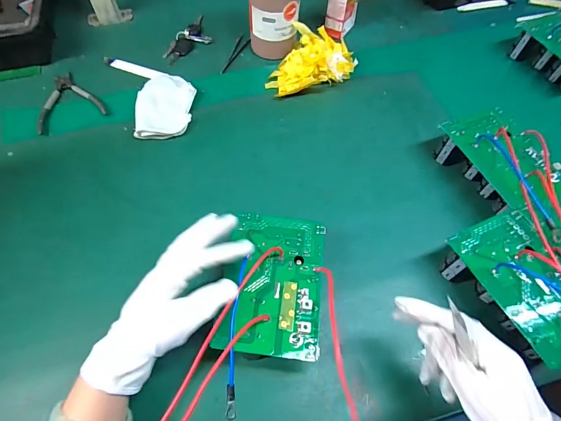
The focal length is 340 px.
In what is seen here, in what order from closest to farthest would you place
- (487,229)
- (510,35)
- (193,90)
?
1. (487,229)
2. (193,90)
3. (510,35)

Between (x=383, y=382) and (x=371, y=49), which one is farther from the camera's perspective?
(x=371, y=49)

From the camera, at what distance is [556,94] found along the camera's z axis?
2.045 ft

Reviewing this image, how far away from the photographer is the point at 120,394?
0.998 ft

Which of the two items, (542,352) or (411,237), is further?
(411,237)

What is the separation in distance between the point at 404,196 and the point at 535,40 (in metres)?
0.414

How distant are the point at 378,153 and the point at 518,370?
0.354 m

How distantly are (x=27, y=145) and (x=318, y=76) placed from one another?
48.8 centimetres

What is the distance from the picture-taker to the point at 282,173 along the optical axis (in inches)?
20.84

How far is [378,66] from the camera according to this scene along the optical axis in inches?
30.24

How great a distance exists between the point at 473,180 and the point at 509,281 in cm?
18.0

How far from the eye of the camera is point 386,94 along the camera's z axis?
23.69 inches

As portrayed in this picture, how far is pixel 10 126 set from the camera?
1.791ft

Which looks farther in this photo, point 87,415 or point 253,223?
point 253,223

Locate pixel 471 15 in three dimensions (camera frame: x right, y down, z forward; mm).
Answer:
(406, -414, 741)

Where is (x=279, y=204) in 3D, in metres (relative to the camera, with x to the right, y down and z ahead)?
(-0.002, -0.008, 0.500)

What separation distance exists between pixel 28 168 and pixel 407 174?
0.570 metres

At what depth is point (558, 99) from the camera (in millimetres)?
617

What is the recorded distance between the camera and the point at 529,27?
633mm

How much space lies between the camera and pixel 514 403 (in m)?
0.261

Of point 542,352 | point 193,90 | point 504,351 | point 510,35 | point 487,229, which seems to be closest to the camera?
point 504,351

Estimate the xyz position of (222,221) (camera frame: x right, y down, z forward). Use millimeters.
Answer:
(-64, 12, 376)

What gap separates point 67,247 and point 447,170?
21.76 inches
